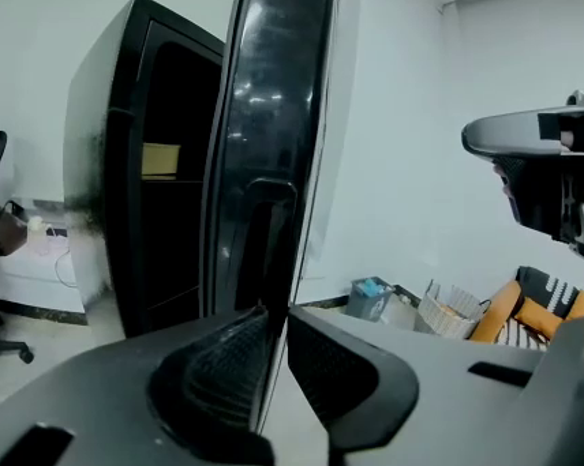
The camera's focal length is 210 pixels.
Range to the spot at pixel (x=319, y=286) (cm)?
Roughly 131 cm from the viewpoint.

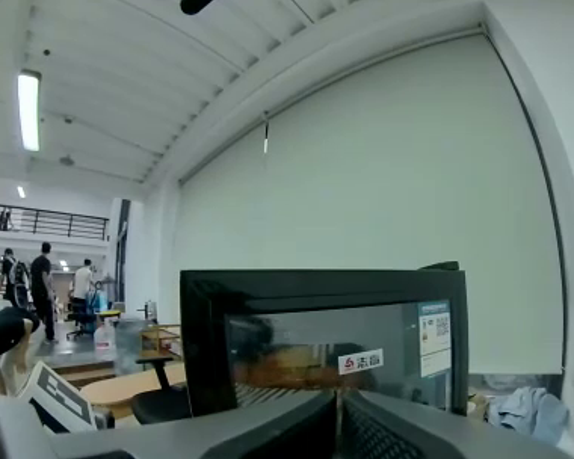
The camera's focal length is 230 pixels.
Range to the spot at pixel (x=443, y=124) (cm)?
Roughly 101 cm from the viewpoint.

